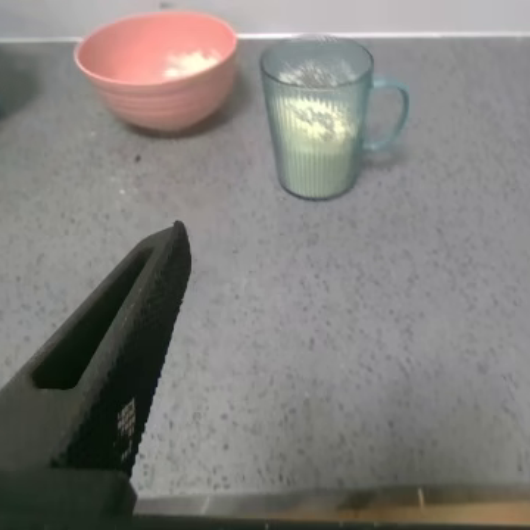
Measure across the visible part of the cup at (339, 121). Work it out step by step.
Physical size: about 12.1 cm
Opposite edges: (326, 38), (351, 188)
Size in the image = sqrt((351 - 326)^2 + (188 - 38)^2) = 152 px
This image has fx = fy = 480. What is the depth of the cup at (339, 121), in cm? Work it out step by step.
Depth = focal length * physical size / size in the image = 480 * 12.1 / 152 = 38.2 cm
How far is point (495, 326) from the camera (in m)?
0.33
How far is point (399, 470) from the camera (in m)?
0.27
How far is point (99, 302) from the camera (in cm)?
9.0
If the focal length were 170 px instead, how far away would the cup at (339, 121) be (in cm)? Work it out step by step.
Depth = focal length * physical size / size in the image = 170 * 12.1 / 152 = 13.5 cm
